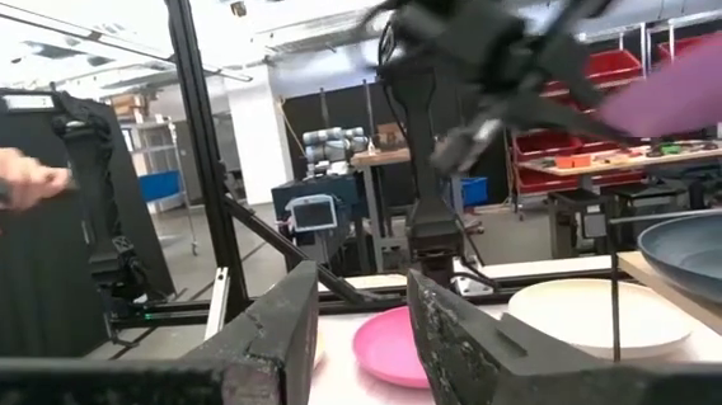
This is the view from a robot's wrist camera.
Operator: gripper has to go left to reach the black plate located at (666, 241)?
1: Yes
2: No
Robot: 2
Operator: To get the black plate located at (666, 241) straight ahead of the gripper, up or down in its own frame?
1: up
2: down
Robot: 2
